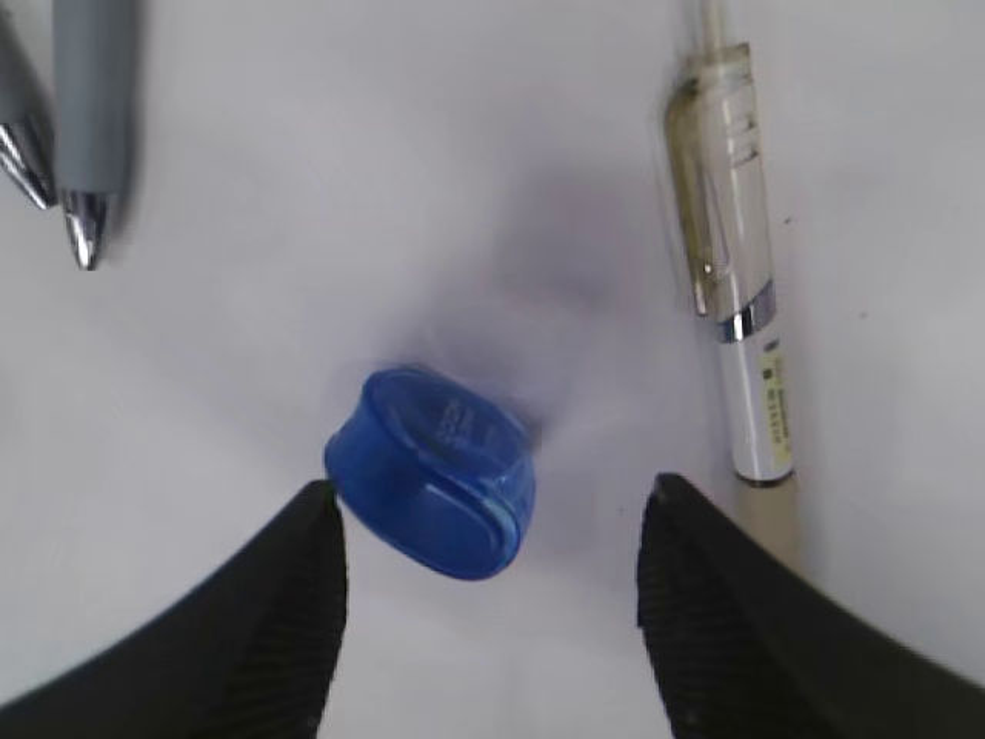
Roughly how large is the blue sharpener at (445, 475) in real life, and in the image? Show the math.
Real size ~ 3.8 cm
Opposite edges: (350, 417), (528, 527)
Apparent size = sqrt((528 - 350)**2 + (527 - 417)**2) = 209 px
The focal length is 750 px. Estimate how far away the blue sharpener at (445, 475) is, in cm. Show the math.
Distance from the camera = focal length * real size / apparent size = 750 * 3.8 / 209 = 13.6 cm
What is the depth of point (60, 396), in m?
0.163
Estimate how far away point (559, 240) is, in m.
0.148
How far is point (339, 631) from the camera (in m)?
0.114
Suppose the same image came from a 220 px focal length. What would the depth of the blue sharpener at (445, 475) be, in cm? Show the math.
Distance from the camera = focal length * real size / apparent size = 220 * 3.8 / 209 = 4.0 cm
